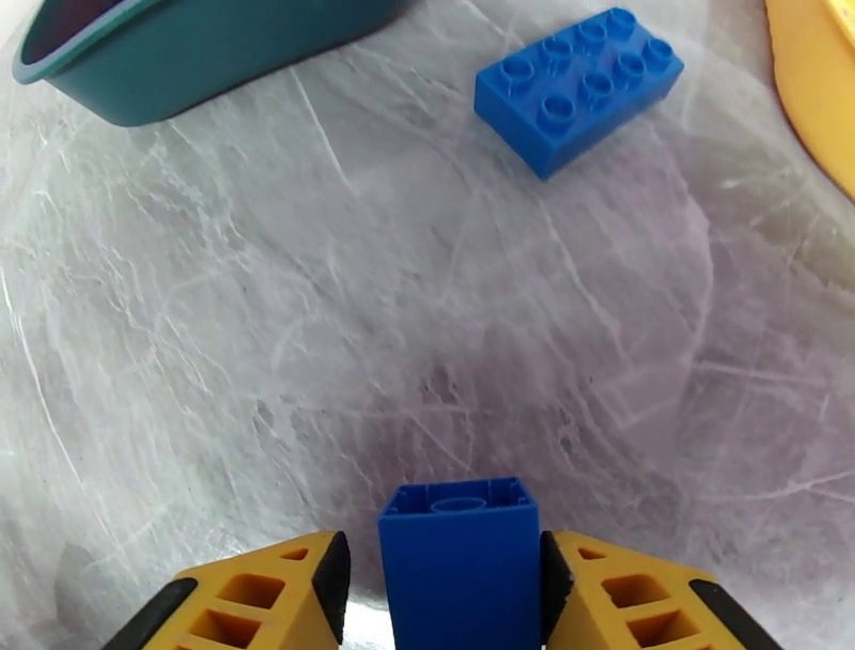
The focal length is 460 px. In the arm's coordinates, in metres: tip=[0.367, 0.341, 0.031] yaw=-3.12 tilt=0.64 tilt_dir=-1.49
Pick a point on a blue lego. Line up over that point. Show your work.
Blue lego: at (562, 93)
Where the gripper would land: (448, 552)
Offset right in the image ≈ 0.031 m
Offset up in the image ≈ 0.110 m
Image right, in the arm's axes = (cos(yaw), sin(yaw)) = (cos(-3.12), sin(-3.12)) = (-1.000, -0.022)
Image up, in the arm's axes = (-sin(yaw), cos(yaw)) = (0.022, -1.000)
Move = offset right × image right + offset up × image up = 0.031 × (-1.000, -0.022) + 0.110 × (0.022, -1.000) = (-0.029, -0.111) m
Goal = tip + move = (0.367, 0.341) + (-0.029, -0.111) = (0.338, 0.230) m
Length of the move = √((-0.029)² + (-0.111)²) = 0.115 m
Lined up before moving (within 0.02 m)? 0.115 ≥ 0.02, so no
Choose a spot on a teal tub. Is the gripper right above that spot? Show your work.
Teal tub: at (138, 62)
Where the gripper would land: (448, 552)
Offset right in the image ≈ -0.089 m
Offset up in the image ≈ 0.127 m
Image right, in the arm's axes = (cos(yaw), sin(yaw)) = (cos(-3.12), sin(-3.12)) = (-1.000, -0.022)
Image up, in the arm's axes = (-sin(yaw), cos(yaw)) = (0.022, -1.000)
Move = offset right × image right + offset up × image up = -0.089 × (-1.000, -0.022) + 0.127 × (0.022, -1.000) = (0.092, -0.125) m
Goal = tip + move = (0.367, 0.341) + (0.092, -0.125) = (0.459, 0.216) m
Length of the move = √(0.092² + (-0.125)²) = 0.155 m
Lined up (within 0.02 m)? 0.155 ≥ 0.02, so no
